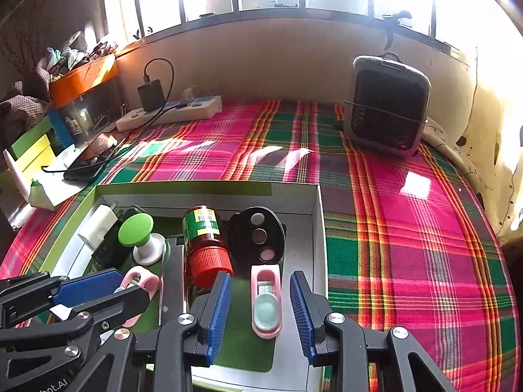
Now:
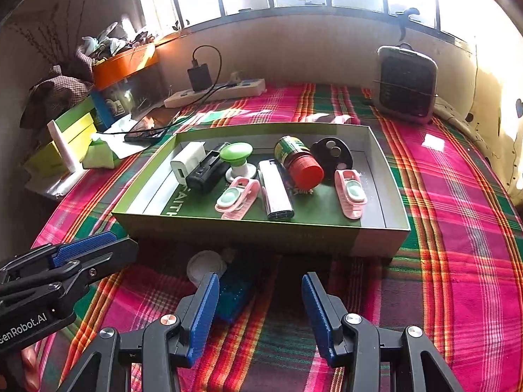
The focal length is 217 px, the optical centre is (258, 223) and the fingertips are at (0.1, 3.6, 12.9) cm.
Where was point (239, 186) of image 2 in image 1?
[132, 281]
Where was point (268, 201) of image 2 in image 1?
[162, 305]
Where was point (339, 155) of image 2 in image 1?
[262, 242]
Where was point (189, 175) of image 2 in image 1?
[94, 253]
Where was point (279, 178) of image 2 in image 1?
[182, 267]
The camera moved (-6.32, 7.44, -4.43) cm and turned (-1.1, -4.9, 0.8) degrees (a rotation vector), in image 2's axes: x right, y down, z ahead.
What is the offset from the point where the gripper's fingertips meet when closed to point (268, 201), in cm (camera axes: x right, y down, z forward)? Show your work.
Same point in image 1: (162, 305)
Lens distortion: too large to triangulate
Estimated depth ~ 18.1 cm
Right of the camera = (x - centre x) * depth / focal length = (268 - 258) * 18.1 / 217 = 0.8 cm
Down from the camera = (y - centre y) * depth / focal length = (201 - 223) * 18.1 / 217 = -1.8 cm
Offset = (right, down, depth) - fingertips = (0.8, -1.8, 18.1) - (0.1, 3.6, 12.9) = (0.7, -5.4, 5.2) cm
Would the fingertips close on that exact spot? no
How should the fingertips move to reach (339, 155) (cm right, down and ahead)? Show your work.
Same point in image 1: (262, 242)
Lens distortion: small
With the camera's turn undone = (262, 242) rotated by (1.1, 4.9, -0.8) degrees = (281, 238)
Shift in y = 238 - 155 = 83 px
Pixels from centre = 238 - 223 = 15 px
Depth = (focal length * move down - pixels from centre * move ahead) / shift = (217 * 7.44 - 15 * (-4.43)) / 83 = (1614.48 - (-66.45)) / 83 = 1680.93 / 83 = 20.3 cm
Right of the camera ~ 8.2 cm
Down from the camera ~ -6.9 cm
Offset = (right, down, depth) - fingertips = (8.2, -6.9, 20.3) - (0.1, 3.6, 12.9) = (8.1, -10.5, 7.4) cm
Would the fingertips close on that exact spot? no
